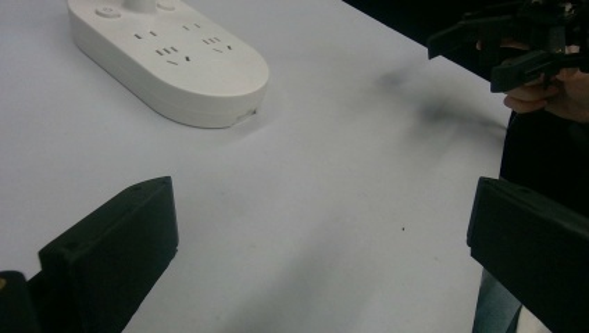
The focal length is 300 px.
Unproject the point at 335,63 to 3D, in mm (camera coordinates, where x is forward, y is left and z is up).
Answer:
(373, -50, 128)

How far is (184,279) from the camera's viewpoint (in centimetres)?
14.8

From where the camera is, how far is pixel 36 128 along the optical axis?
0.179m

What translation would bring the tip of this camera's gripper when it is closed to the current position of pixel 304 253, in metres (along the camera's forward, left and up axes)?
(0.066, 0.003, -0.044)

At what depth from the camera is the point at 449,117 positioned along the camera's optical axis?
37.2 centimetres

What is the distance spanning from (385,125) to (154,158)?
22.1cm

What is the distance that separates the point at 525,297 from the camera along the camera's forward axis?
2.79 inches

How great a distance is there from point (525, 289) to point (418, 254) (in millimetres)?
142

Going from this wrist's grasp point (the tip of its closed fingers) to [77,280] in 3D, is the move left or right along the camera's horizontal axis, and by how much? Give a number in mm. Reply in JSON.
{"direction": "left", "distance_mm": 49}

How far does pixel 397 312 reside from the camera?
0.564 ft

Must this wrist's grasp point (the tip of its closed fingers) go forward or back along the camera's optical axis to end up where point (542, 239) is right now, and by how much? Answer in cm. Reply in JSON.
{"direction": "back", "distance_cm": 4.7}

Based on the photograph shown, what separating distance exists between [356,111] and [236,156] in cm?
15.0

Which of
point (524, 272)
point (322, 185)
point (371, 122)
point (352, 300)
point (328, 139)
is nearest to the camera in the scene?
point (524, 272)

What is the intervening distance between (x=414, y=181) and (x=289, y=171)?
0.379 feet

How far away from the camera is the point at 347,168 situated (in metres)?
0.245

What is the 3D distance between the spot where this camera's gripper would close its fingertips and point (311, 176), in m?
0.112

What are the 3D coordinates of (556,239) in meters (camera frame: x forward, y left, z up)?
(0.064, -0.056, -0.016)

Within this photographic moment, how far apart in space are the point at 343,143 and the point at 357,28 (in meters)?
0.304

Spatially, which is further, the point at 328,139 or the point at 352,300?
the point at 328,139

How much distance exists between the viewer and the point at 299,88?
30.6cm

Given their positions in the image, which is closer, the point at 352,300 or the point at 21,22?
the point at 352,300

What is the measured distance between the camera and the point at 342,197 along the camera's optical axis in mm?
221

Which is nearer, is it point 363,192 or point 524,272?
point 524,272

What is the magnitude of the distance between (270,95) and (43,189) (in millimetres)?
182

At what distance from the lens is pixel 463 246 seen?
225 mm

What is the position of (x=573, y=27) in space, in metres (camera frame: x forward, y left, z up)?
(0.253, -0.235, 0.118)

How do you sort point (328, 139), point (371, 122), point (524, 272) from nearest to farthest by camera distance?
point (524, 272), point (328, 139), point (371, 122)
